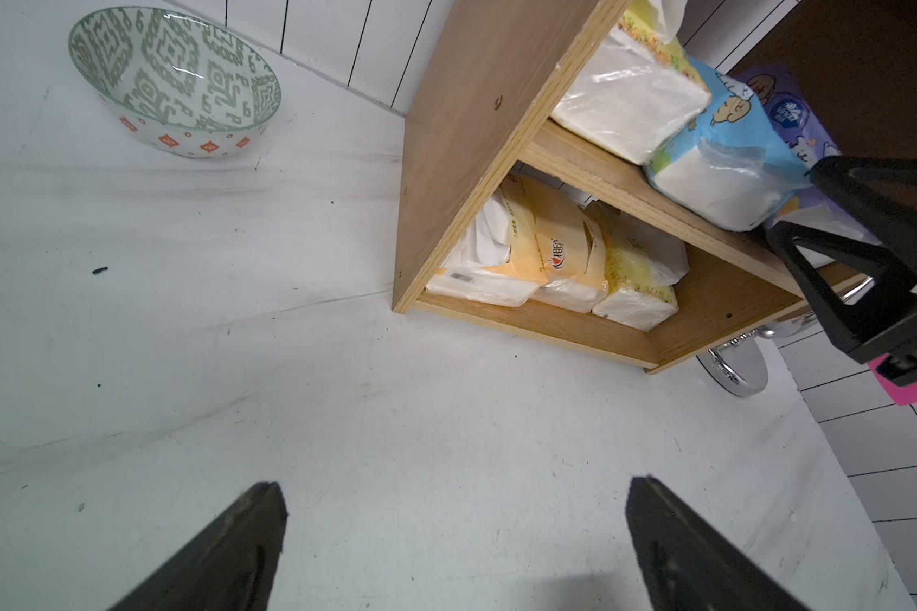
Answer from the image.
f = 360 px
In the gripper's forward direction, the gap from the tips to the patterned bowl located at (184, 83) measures 264 mm.
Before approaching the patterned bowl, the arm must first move 207 mm left and 93 mm up.
